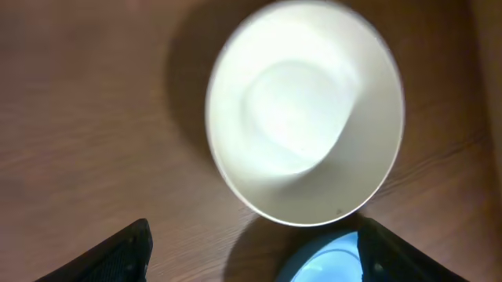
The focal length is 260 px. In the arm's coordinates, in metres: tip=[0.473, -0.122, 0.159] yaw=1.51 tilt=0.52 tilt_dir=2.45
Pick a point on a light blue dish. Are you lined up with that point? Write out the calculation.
Light blue dish: at (325, 262)
Spot straight below the gripper: (196, 173)
Gap right in the picture ≈ 0.148 m
Gap up in the picture ≈ -0.111 m
Picture right, in the arm's axes = (cos(yaw), sin(yaw)) = (cos(1.51), sin(1.51)) = (0.061, 0.998)
Picture up, in the arm's axes = (-sin(yaw), cos(yaw)) = (-0.998, 0.061)
Move = gap right * picture right + gap up * picture up = 0.148 * (0.061, 0.998) + (-0.111) * (-0.998, 0.061) = (0.120, 0.141) m
New position = tip + move = (0.473, -0.122) + (0.120, 0.141) = (0.593, 0.019) m
Length of the move = sqrt(0.120^2 + 0.141^2) = 0.185 m
Lined up (within 0.02 m)? 0.185 >= 0.02, so no
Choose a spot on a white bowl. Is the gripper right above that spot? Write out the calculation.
White bowl: at (306, 104)
Spot straight below the gripper: (196, 173)
Gap right in the picture ≈ 0.119 m
Gap up in the picture ≈ 0.072 m
Picture right, in the arm's axes = (cos(yaw), sin(yaw)) = (cos(1.51), sin(1.51)) = (0.061, 0.998)
Picture up, in the arm's axes = (-sin(yaw), cos(yaw)) = (-0.998, 0.061)
Move = gap right * picture right + gap up * picture up = 0.119 * (0.061, 0.998) + 0.072 * (-0.998, 0.061) = (-0.065, 0.123) m
New position = tip + move = (0.473, -0.122) + (-0.065, 0.123) = (0.408, 0.001) m
Length of the move = sqrt((-0.065)^2 + 0.123^2) = 0.139 m
Lined up (within 0.02 m)? 0.139 >= 0.02, so no
